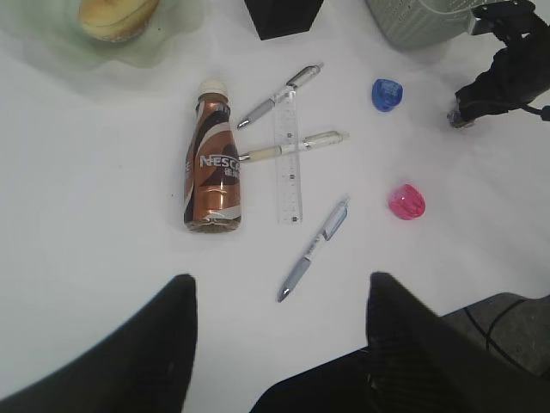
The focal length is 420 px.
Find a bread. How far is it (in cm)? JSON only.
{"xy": [109, 21], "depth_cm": 43.3}
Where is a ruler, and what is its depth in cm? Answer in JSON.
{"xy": [289, 187], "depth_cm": 48.9}
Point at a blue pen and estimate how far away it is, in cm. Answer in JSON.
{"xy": [337, 217], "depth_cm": 48.8}
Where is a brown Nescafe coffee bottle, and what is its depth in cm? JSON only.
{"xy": [212, 167], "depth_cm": 41.7}
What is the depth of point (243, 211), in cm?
47.0
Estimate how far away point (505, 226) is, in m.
0.550
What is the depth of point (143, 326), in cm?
8.9
